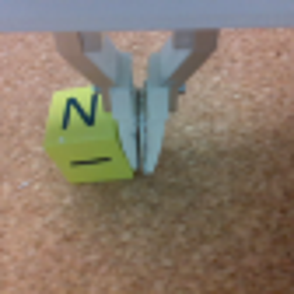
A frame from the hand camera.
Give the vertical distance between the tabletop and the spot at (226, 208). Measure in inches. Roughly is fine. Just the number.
0
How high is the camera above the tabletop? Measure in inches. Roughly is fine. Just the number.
6
